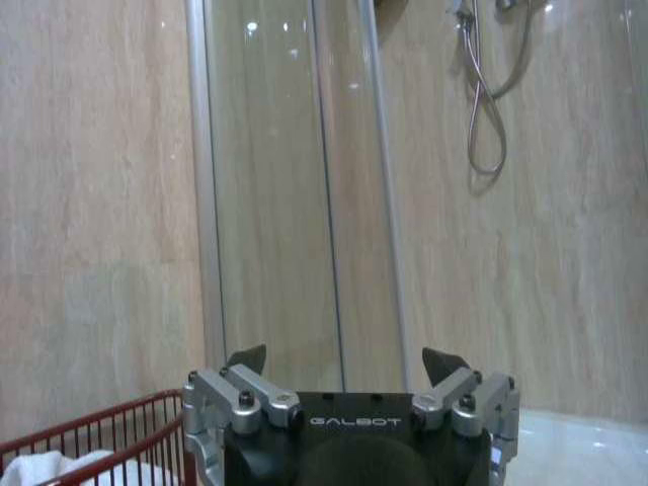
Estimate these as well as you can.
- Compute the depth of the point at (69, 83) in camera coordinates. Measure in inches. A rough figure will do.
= 24
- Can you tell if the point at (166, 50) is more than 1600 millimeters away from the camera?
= no
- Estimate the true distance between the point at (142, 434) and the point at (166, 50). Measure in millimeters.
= 628
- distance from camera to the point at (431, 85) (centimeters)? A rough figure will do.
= 129
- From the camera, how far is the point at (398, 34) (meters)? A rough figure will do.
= 1.38
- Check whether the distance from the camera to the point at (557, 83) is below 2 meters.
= yes
